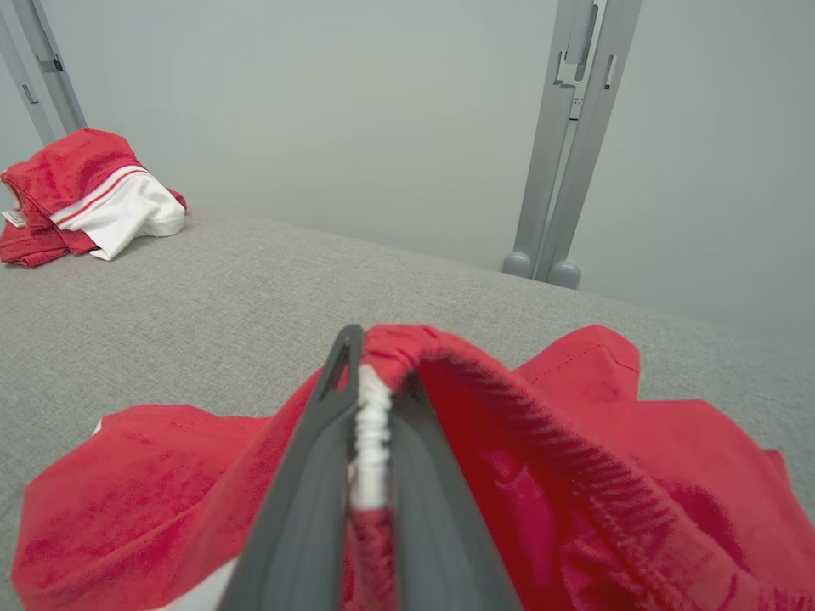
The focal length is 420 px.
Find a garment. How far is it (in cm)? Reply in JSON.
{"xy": [95, 201], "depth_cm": 42.8}
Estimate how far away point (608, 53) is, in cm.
45.0
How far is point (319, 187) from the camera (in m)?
0.73
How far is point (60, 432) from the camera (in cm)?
24.1
